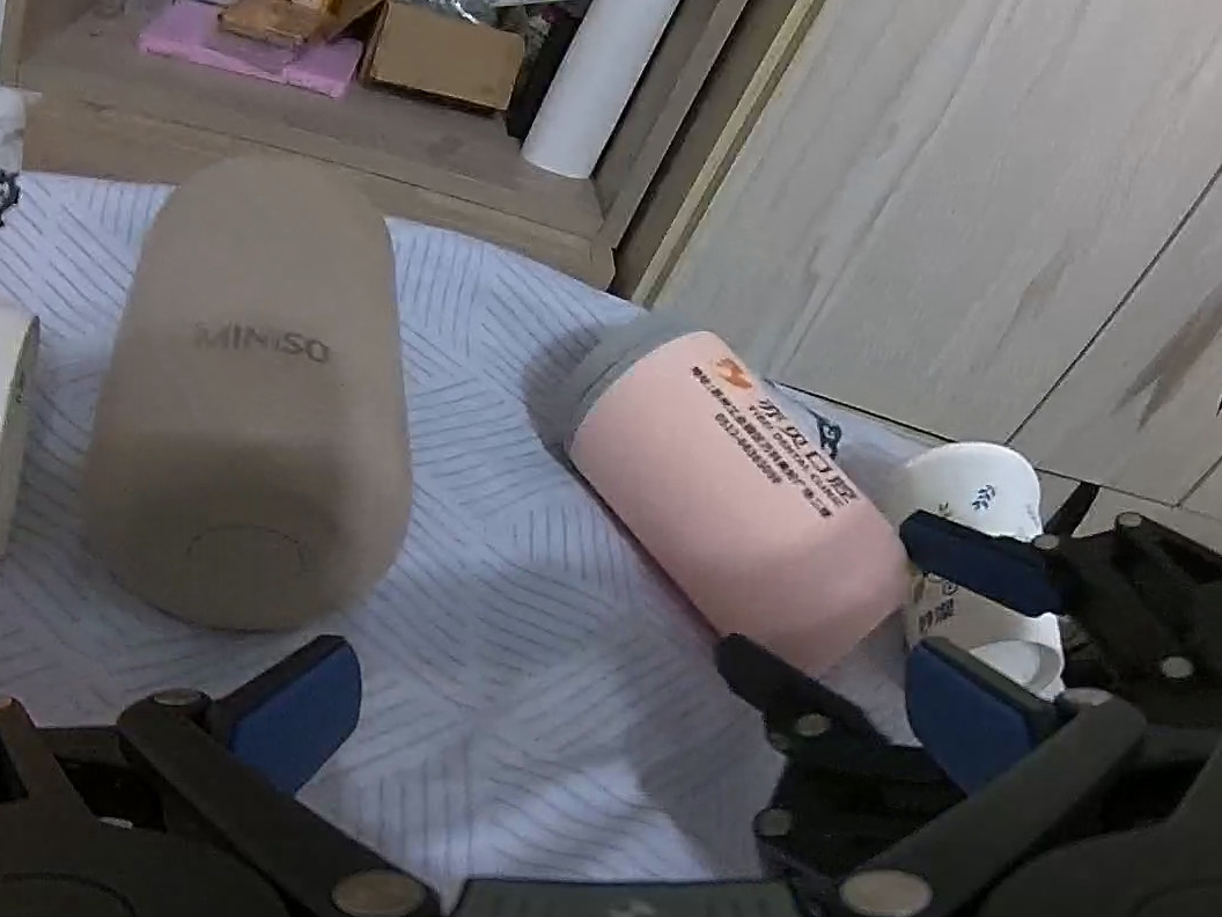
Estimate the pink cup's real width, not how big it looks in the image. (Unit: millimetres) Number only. 58
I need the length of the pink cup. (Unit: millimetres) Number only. 119
